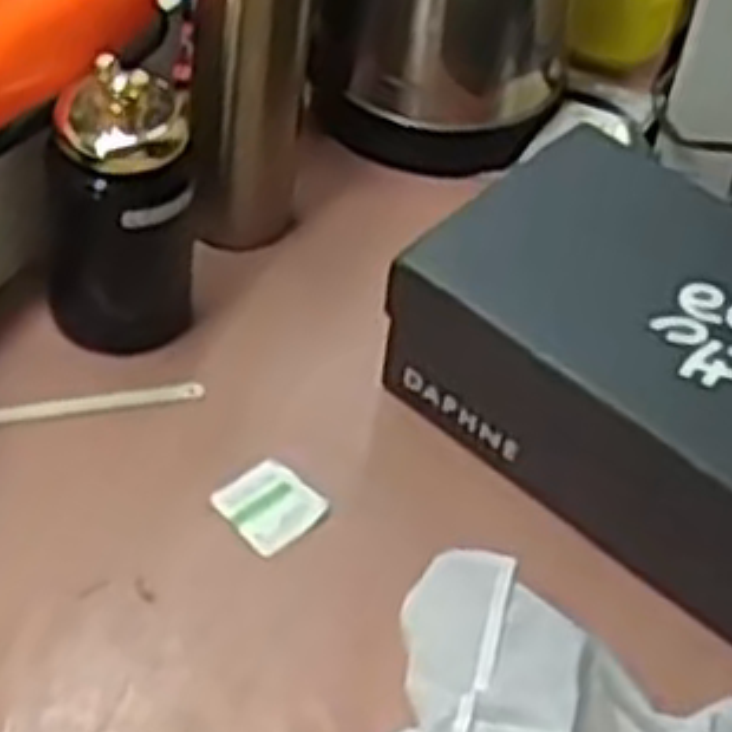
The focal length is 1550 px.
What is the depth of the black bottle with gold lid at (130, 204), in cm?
80.4
